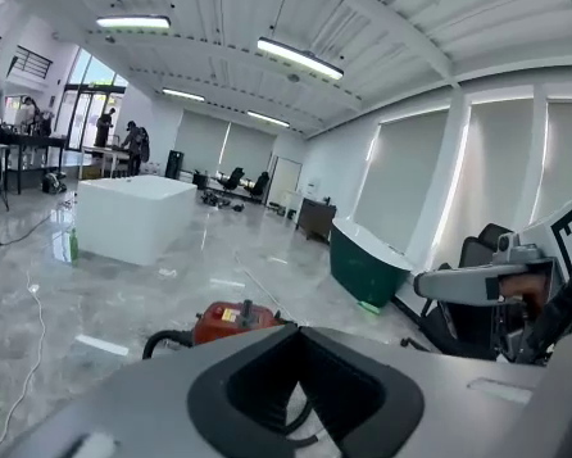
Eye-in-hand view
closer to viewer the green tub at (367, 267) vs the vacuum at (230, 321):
The vacuum
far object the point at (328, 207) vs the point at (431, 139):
The point at (328, 207)
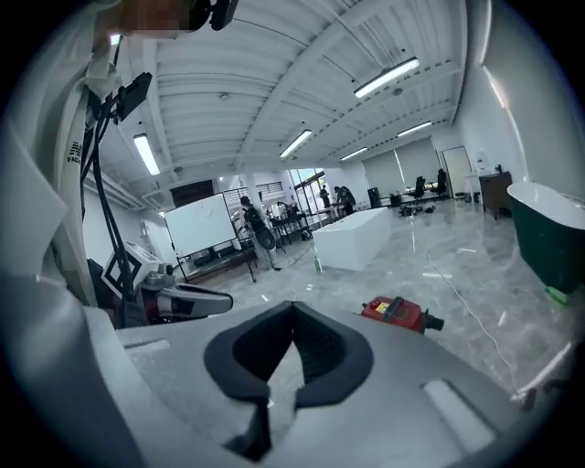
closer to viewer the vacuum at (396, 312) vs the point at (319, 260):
The vacuum at (396, 312)
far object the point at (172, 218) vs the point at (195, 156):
The point at (195, 156)
